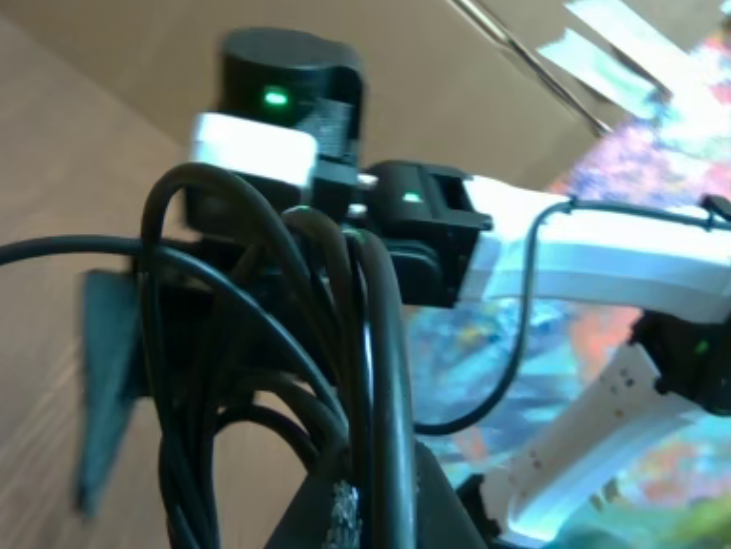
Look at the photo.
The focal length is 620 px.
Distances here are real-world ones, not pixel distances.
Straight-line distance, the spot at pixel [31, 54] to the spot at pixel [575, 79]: 0.768 m.
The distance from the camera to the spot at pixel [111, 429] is 0.203 m.
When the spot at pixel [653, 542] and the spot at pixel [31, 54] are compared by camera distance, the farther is the spot at pixel [653, 542].
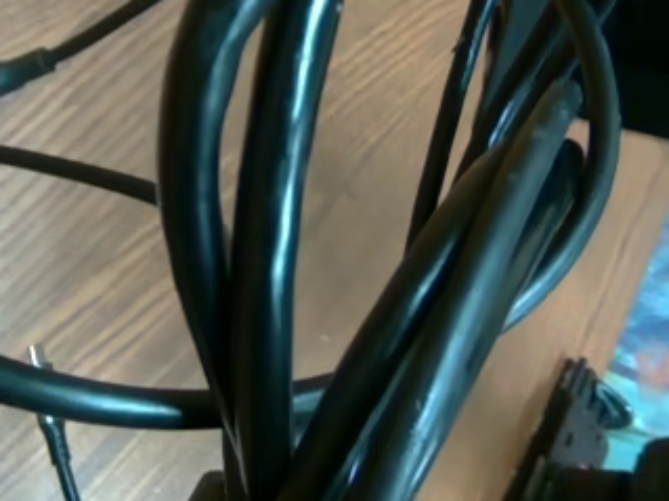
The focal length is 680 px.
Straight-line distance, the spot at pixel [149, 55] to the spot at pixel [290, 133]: 0.394 m.
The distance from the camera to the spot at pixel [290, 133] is 0.072 m.
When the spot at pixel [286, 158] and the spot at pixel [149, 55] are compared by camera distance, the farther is the spot at pixel [149, 55].
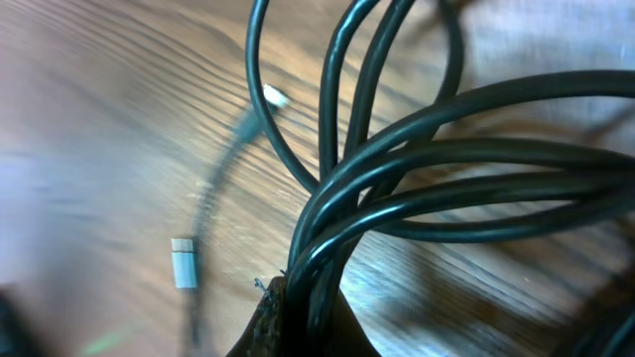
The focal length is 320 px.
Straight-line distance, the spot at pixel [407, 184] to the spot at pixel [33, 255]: 0.393 m.
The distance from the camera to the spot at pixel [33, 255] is 0.327 m.
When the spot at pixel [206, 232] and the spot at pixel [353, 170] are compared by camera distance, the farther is the spot at pixel [206, 232].
